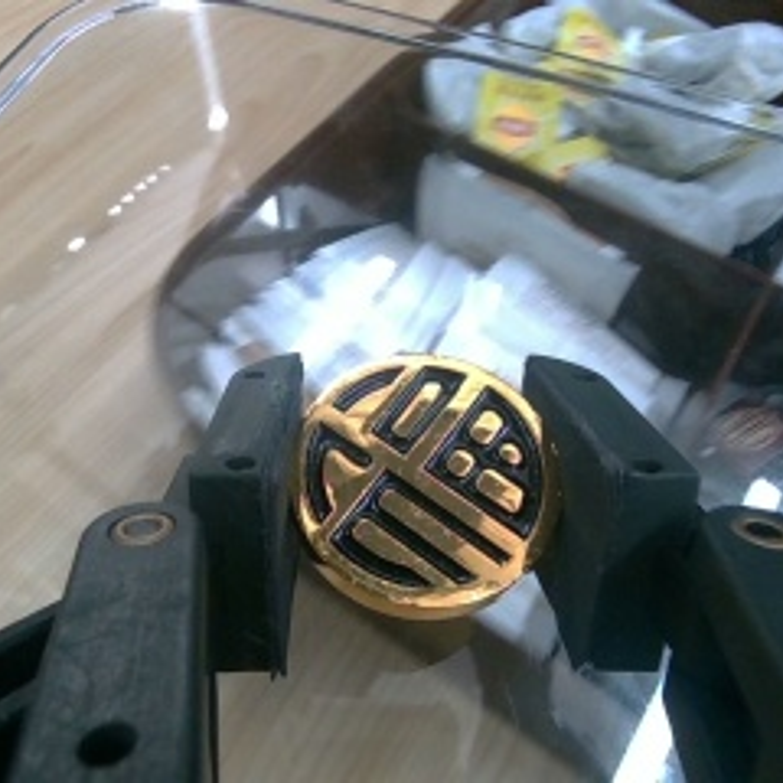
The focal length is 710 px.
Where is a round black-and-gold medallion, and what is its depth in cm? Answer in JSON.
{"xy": [425, 477], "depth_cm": 9.4}
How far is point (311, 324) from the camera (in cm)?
21.1
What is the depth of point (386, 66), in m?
0.221
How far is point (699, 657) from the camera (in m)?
0.069
